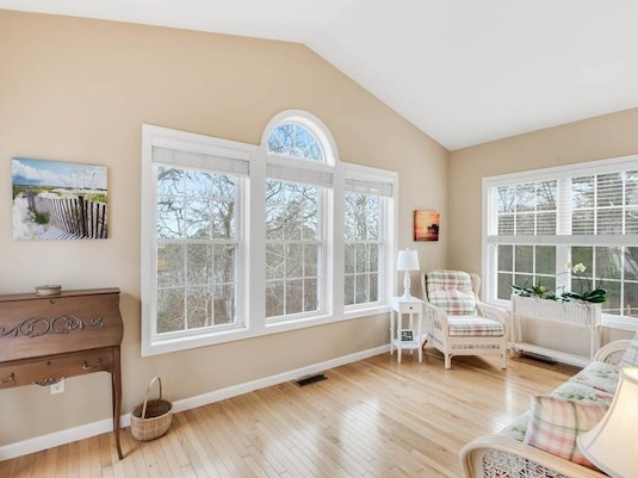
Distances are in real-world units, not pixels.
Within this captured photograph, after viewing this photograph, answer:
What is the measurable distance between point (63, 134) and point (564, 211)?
4.82 m

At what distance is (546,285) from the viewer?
13.5 ft

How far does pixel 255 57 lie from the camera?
3.14 metres

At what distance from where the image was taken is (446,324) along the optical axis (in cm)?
370

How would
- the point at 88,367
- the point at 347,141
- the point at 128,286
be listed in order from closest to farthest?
1. the point at 88,367
2. the point at 128,286
3. the point at 347,141

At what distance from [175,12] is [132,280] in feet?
6.56

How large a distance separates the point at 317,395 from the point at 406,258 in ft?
5.86

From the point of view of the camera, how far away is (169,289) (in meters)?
2.75

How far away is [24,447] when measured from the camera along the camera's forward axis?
214 cm

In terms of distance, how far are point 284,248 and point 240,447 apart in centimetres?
177

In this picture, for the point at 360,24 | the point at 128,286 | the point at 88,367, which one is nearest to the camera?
the point at 88,367

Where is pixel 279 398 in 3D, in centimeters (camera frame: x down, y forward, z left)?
(140, 295, 35)

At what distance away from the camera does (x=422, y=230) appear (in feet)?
15.0

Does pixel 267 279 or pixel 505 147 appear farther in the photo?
pixel 505 147

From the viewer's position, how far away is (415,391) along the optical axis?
313cm

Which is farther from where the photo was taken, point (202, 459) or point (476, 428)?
point (476, 428)

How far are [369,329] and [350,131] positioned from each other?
229 cm

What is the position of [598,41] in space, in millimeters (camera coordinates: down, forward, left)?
(-1535, 2746, -2164)

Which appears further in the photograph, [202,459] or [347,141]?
[347,141]

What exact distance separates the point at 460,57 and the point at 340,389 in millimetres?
3269

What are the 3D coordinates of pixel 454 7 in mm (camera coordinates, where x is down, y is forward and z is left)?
(-1794, 2714, -1051)

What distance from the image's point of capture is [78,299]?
2057mm

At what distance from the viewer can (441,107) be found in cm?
405
